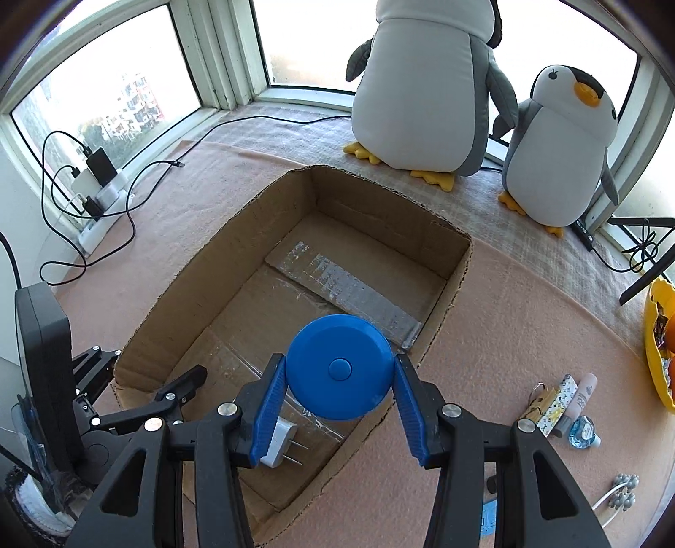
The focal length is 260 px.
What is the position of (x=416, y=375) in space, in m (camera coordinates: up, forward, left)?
(-0.033, 0.098, -0.031)

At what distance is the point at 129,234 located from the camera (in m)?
0.288

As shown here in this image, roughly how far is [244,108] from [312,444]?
0.598 m

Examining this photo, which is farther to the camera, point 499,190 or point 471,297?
point 499,190

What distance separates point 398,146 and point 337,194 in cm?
11.1

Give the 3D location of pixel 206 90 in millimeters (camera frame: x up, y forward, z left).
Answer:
(438, 378, 286)

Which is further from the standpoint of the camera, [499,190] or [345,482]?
[499,190]

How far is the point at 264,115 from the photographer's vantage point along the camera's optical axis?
14.83 inches

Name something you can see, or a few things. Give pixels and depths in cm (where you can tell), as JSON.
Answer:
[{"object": "white AC adapter", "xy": [281, 441], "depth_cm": 14.9}, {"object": "round blue tape measure", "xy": [340, 373], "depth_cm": 11.0}, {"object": "open cardboard box", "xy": [177, 291], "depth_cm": 17.6}, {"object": "white cable", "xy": [618, 500]}, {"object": "yellow bowl", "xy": [656, 363]}]

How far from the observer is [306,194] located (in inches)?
9.48

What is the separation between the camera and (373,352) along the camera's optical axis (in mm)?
112

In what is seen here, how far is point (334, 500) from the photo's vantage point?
15.2cm

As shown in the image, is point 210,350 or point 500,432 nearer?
point 500,432

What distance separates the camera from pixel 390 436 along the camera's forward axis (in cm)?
17.3

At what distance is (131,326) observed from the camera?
22.6 centimetres

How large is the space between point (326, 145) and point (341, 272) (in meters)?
0.223

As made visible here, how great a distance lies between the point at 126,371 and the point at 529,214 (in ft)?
1.474

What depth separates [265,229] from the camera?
0.225m
